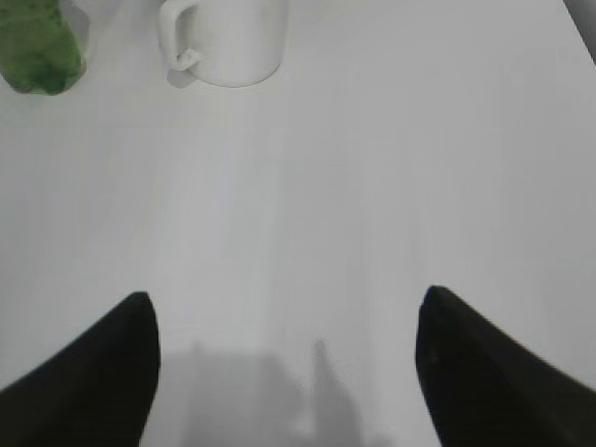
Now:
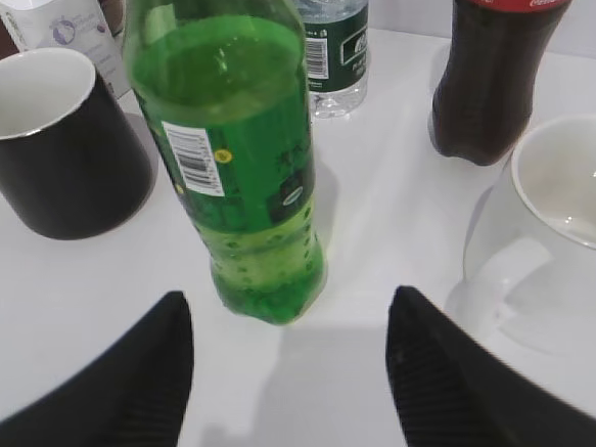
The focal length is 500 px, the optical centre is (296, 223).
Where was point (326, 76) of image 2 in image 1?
out of view
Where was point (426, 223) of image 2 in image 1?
[153, 31]
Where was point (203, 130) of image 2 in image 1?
out of view
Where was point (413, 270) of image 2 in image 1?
[145, 55]
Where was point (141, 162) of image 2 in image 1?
out of view
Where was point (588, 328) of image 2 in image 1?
[234, 50]
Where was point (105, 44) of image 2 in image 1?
out of view
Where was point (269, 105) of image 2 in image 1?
out of view
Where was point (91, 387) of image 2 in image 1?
on the gripper
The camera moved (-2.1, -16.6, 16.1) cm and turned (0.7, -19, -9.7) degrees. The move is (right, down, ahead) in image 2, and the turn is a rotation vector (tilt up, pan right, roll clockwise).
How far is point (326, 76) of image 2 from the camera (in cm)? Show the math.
Same point in image 1: out of view, so can't triangulate
Depth ≈ 33.6 cm
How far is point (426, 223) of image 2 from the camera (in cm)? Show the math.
Same point in image 1: (153, 31)
Lens distortion: small
Without the rotation = (153, 31) rotated by (-0.7, 19, 9.7) degrees = (355, 36)
Disparity in y = 36 - 223 = -187 px
Pixels from centre = 36 - 223 = -187 px
Depth = (focal length · move down - pixels from centre · move ahead) / disparity = (500 · (-16.6) - (-187) · 16.1) / (-187) = (-8300 - (-3010.7)) / (-187) = -5289.3 / (-187) = 28.3 cm
